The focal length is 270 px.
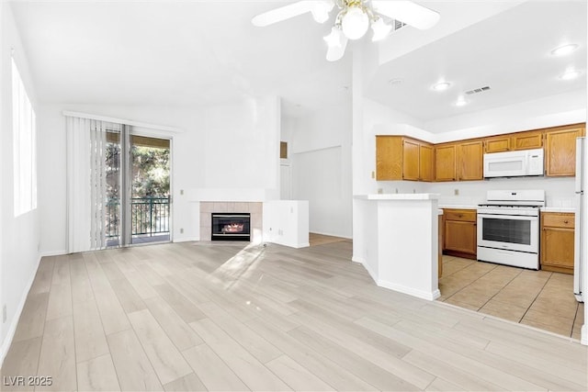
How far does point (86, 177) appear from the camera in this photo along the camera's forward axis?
15.8ft

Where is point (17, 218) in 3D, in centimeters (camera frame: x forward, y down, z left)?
(248, 20, 254)

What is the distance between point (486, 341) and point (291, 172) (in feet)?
20.8

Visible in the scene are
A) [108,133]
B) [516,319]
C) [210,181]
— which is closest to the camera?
[516,319]

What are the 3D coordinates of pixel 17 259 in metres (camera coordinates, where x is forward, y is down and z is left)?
(2.46, 0.58, 2.52)

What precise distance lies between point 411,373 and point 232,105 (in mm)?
5786

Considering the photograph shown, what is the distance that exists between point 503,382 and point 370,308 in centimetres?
104

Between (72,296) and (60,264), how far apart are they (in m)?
1.72

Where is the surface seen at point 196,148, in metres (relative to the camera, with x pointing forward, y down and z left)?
(6.07, -1.08, 2.20)

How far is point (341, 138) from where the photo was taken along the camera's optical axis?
6.60 meters

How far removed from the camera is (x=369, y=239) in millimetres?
3631

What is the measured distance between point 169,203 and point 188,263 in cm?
234

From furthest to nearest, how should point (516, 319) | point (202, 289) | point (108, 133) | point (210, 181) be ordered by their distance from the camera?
point (210, 181)
point (108, 133)
point (202, 289)
point (516, 319)

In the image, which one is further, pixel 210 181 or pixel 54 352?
pixel 210 181

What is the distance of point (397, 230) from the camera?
2.87 meters

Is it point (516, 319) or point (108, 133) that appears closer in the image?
point (516, 319)

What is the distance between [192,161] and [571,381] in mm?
6178

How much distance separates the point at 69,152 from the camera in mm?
4680

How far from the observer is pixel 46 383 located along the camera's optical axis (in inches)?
58.1

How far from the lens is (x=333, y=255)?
4531 mm

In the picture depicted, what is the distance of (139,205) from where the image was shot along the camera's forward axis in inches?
232

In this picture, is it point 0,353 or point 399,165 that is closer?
point 0,353

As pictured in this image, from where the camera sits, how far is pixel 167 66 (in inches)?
151
